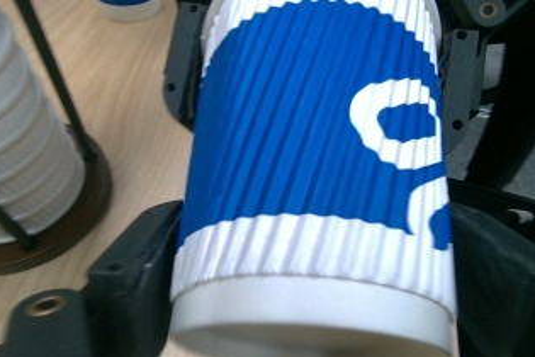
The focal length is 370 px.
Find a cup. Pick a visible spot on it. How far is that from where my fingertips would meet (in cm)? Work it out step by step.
Where the fingertips would meet: at (302, 228), depth ≈ 11.4 cm
Cup: at (313, 279), depth ≈ 5.7 cm
Forward = object depth - fingertip depth = 5.7 - 11.4 = -5.7 cm
Right of the fingertips ≈ -0.3 cm
Down from the fingertips ≈ 0.4 cm
Straight-line distance = √(forward² + right² + down²) = √((-5.7)² + (-0.3)² + 0.4²) = 5.7 cm
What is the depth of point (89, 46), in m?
0.312
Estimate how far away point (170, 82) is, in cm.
11.7
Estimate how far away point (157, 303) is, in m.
0.075
